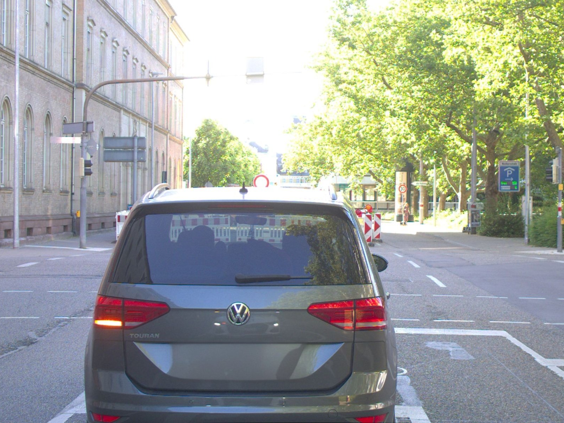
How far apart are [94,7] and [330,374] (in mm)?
43201

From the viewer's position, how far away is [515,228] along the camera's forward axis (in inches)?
2267

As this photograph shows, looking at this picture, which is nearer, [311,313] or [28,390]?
[311,313]

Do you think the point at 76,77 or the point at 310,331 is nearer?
the point at 310,331

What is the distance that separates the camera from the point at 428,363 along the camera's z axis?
11551 mm

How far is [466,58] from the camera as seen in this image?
47.2 m

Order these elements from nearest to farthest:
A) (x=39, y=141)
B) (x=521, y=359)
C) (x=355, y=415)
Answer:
(x=355, y=415), (x=521, y=359), (x=39, y=141)

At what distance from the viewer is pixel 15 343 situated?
42.8 ft

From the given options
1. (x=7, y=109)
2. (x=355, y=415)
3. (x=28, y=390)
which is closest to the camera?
(x=355, y=415)

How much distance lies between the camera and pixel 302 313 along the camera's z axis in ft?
20.0

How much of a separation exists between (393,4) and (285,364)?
61556mm

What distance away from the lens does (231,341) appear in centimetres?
608

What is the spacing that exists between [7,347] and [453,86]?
1795 inches

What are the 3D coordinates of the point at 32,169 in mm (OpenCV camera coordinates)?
(-8081, -1370, 39173)

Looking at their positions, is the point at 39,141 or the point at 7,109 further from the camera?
the point at 39,141

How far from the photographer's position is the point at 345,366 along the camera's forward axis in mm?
6130

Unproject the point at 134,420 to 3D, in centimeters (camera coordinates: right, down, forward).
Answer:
(-74, 105, 610)

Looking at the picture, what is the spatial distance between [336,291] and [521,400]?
12.9 feet

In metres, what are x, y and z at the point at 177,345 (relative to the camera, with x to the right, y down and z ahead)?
(-0.52, 0.67, 6.07)

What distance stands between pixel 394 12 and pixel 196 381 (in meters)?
64.0

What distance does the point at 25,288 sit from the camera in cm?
2035

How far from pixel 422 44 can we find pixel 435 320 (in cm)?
4609

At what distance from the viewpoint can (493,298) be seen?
767 inches
